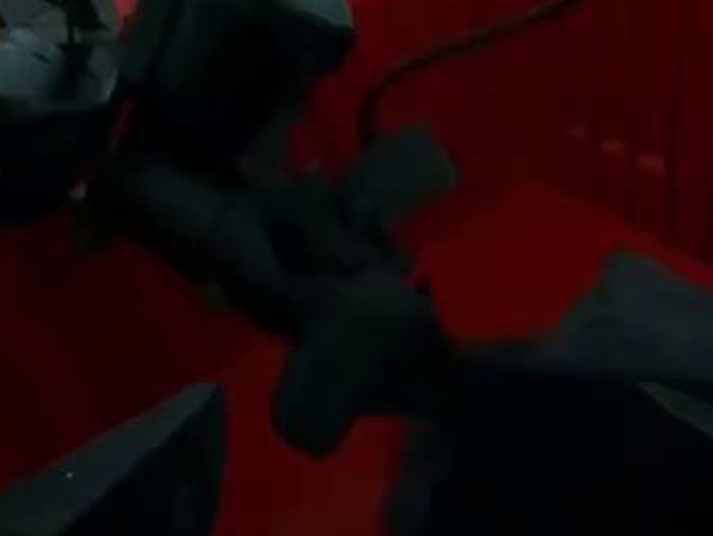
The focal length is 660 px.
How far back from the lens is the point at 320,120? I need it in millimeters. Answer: 409 mm
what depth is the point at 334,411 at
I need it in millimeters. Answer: 201 mm
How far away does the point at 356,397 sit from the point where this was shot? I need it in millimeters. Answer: 203 mm
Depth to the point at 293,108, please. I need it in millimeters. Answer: 253 mm
